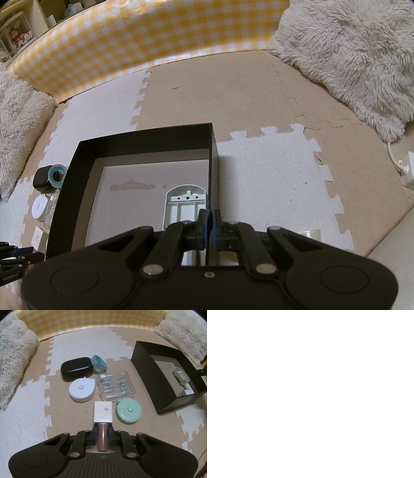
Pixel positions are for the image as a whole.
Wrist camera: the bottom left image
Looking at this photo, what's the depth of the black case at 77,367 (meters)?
0.195 m
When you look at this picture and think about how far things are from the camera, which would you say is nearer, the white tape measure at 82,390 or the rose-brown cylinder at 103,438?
the rose-brown cylinder
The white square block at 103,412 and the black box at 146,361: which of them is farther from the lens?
the black box
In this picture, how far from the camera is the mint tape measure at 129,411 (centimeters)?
17.3 cm
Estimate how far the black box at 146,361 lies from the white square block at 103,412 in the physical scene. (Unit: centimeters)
14.8 cm
